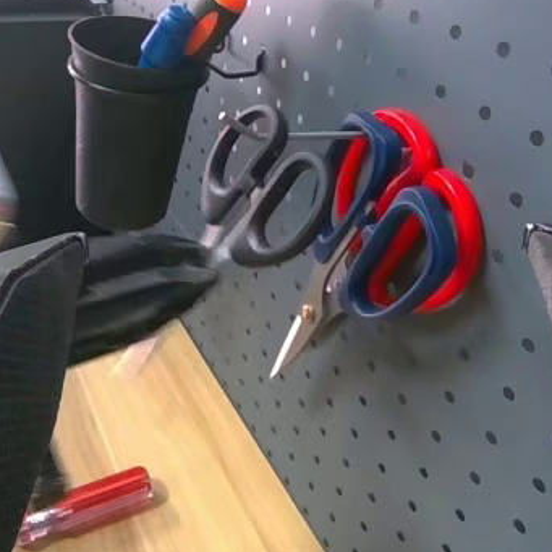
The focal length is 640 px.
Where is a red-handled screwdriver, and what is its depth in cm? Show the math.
Pixel: (88, 505)
Edge pixels: (76, 487), (91, 528)
Size in the image = √((91 - 76)² + (528 - 487)²) = 44 px
Physical size ≈ 2.7 cm
Depth = focal length · physical size / size in the image = 640 · 2.7 / 44 = 39.3 cm
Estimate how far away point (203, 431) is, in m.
0.475
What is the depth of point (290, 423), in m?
0.495
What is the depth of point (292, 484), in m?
0.501
